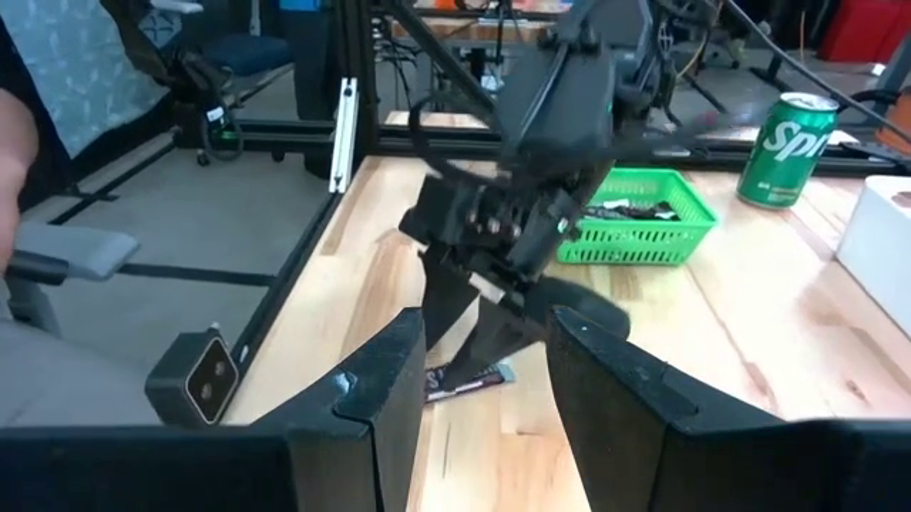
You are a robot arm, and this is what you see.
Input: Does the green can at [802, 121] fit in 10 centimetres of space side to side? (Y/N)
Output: Y.
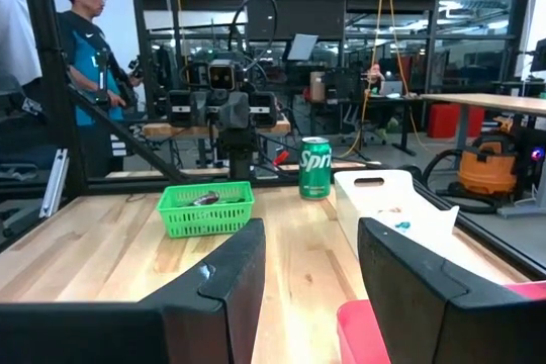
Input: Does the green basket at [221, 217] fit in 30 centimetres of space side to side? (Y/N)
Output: Y.
